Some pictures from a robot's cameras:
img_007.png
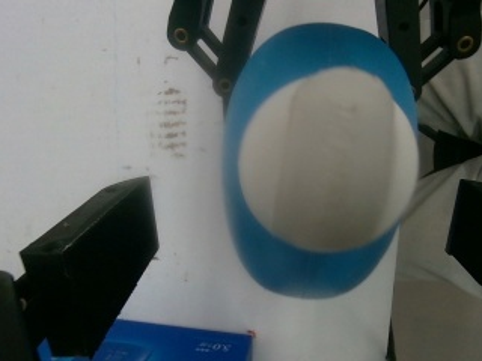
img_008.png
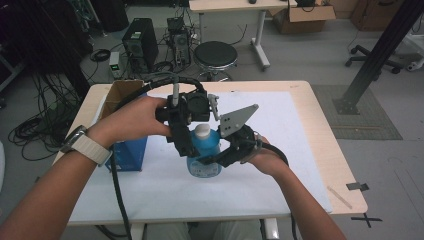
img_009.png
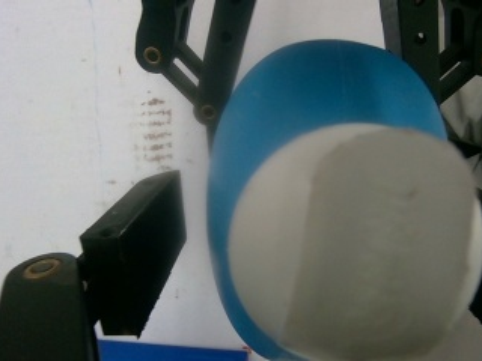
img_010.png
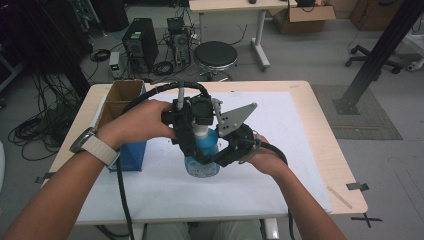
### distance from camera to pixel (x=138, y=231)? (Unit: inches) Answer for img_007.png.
I'd say 3.6 in.

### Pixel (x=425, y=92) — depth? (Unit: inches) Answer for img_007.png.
Depth: 16.3 in.

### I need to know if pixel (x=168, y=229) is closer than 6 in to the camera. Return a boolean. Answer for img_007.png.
False

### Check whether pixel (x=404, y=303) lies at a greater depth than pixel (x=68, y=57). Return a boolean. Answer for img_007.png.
True

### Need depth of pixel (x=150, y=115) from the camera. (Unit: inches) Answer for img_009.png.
Maybe 13.2 in.

